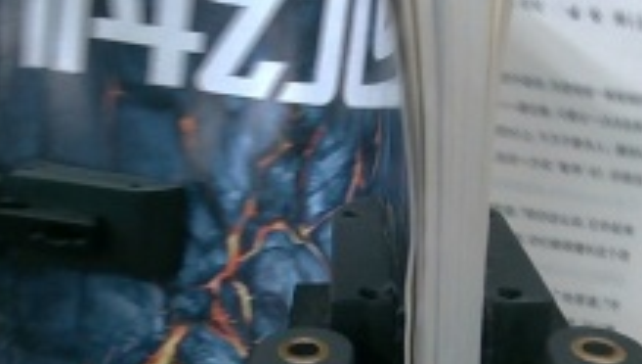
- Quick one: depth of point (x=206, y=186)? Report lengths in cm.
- 15.4 centimetres
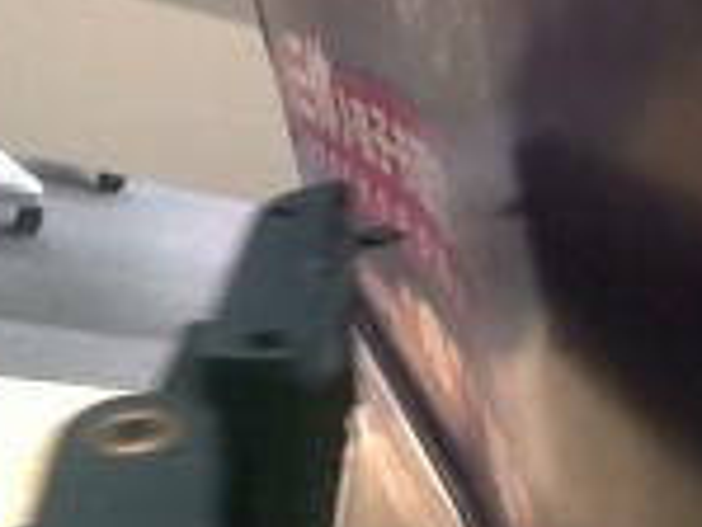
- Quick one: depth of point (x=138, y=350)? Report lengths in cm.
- 166.1 centimetres
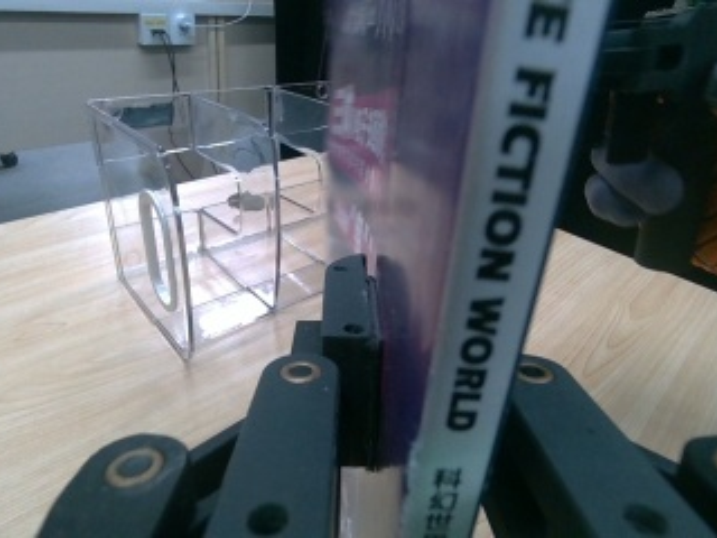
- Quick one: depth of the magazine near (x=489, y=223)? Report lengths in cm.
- 4.6 centimetres
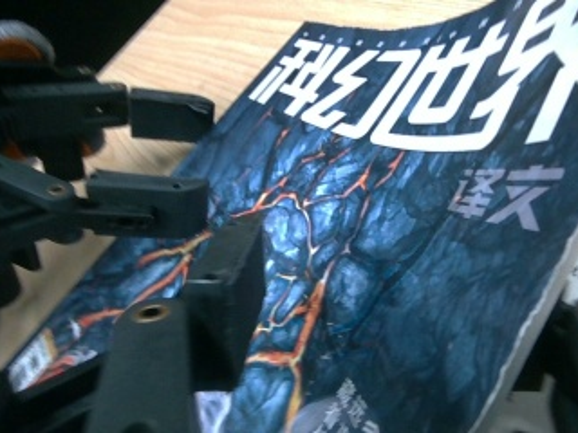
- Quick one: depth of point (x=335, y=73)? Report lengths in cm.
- 16.8 centimetres
